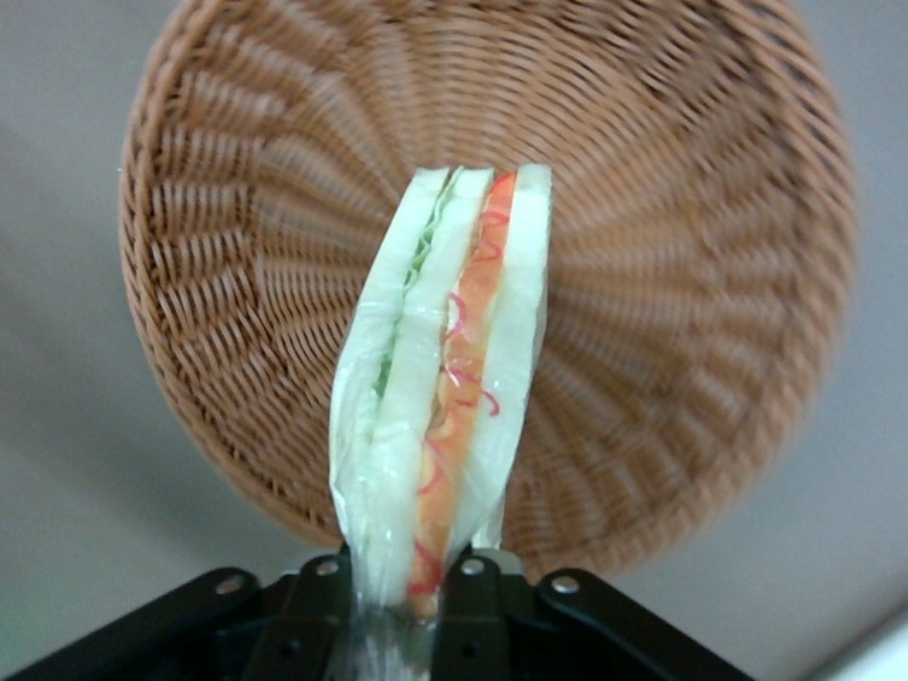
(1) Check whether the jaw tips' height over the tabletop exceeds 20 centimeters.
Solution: no
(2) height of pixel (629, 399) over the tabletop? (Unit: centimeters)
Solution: about 1.6 centimeters
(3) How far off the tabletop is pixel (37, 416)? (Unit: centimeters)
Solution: about 0.0 centimeters
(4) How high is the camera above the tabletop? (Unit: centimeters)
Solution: about 27.0 centimeters
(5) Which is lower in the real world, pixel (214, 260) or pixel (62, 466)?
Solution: pixel (62, 466)
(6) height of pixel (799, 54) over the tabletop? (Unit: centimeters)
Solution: about 5.6 centimeters
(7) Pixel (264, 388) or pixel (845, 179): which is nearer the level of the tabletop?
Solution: pixel (264, 388)
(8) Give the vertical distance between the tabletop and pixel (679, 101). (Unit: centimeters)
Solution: about 2.1 centimeters
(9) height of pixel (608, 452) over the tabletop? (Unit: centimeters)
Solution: about 2.1 centimeters
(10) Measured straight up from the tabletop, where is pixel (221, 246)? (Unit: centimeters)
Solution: about 2.3 centimeters
